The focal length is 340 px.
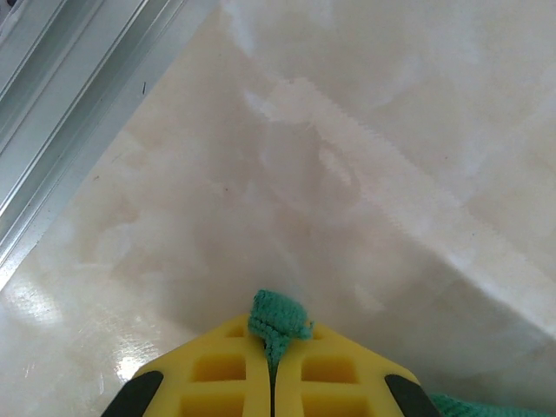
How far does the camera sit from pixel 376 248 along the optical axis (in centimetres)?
9.5

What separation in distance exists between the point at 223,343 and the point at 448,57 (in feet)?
0.297

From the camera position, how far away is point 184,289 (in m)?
0.095

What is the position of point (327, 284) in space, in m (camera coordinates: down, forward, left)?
(0.021, 0.096, -0.015)

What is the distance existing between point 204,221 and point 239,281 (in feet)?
0.063

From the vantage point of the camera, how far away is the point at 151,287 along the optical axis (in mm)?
95

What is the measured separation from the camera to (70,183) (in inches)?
4.10

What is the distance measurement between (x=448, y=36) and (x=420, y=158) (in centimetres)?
3.2

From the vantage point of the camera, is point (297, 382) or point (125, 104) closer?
point (297, 382)

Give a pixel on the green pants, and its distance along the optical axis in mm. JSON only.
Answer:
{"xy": [278, 324], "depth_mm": 83}

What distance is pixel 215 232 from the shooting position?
0.306ft

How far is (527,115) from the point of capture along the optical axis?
3.57 inches

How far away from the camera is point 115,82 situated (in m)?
0.101

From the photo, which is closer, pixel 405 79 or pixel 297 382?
pixel 297 382

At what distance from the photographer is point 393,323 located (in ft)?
0.322

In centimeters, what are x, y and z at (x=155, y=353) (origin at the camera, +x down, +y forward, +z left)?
(4.1, 9.8, 3.3)

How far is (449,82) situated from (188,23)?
7.4 cm
